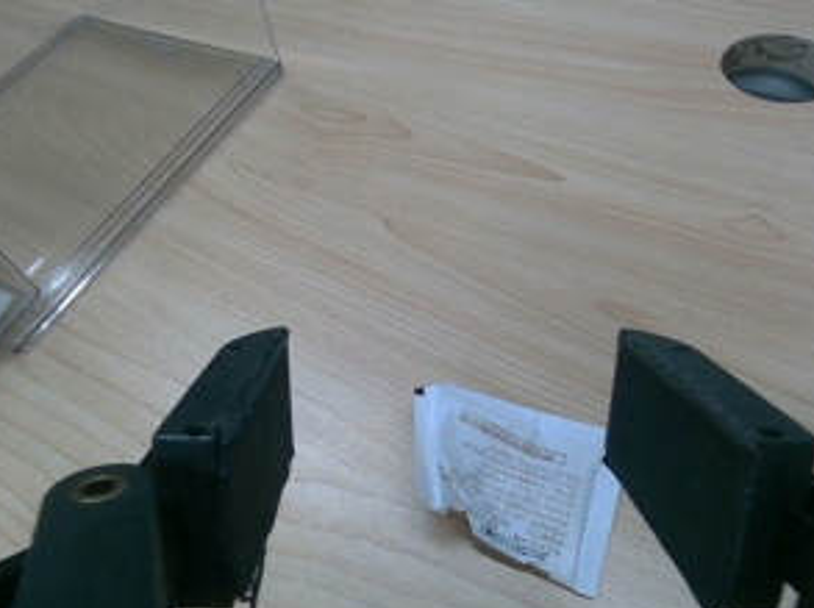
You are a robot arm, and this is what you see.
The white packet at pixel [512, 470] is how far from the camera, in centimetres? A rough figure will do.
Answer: ~18 cm
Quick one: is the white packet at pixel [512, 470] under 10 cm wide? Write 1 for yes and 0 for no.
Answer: 1
